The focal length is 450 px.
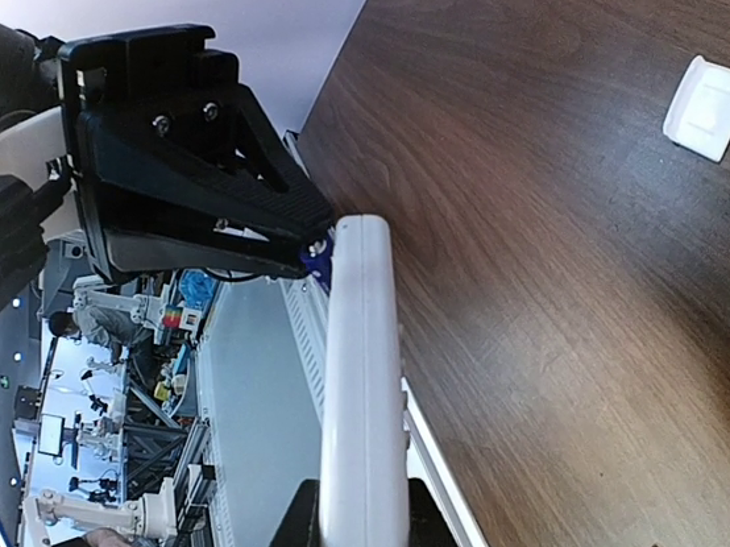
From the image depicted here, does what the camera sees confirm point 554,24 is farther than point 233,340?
No

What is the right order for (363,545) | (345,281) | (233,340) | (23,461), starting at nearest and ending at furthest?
(363,545)
(345,281)
(233,340)
(23,461)

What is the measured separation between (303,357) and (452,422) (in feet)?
0.787

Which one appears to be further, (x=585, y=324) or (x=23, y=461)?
(x=23, y=461)

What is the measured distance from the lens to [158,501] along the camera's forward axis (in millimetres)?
855

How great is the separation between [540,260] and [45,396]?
158.71 inches

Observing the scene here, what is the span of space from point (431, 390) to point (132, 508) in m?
0.900

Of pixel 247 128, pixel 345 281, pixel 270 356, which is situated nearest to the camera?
pixel 345 281

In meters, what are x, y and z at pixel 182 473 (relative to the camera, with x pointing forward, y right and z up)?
(0.838, -0.387, -0.431)

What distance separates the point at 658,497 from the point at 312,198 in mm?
198

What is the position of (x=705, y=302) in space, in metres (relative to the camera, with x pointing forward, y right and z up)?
(0.162, 0.154, -0.014)

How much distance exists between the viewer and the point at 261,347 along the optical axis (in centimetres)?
61.1

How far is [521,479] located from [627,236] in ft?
0.478

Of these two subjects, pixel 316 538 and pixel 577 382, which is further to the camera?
pixel 577 382

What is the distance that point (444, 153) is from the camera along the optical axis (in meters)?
0.352

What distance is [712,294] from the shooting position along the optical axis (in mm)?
159

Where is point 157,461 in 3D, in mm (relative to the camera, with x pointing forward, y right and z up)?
(3002, -1596, -1472)

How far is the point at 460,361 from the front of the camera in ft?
0.962

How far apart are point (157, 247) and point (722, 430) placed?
23.6cm

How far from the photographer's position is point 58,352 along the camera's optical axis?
11.172 feet

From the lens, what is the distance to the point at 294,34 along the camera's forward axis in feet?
1.996

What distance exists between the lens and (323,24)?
0.606 m

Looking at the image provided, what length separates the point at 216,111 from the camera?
0.480 feet
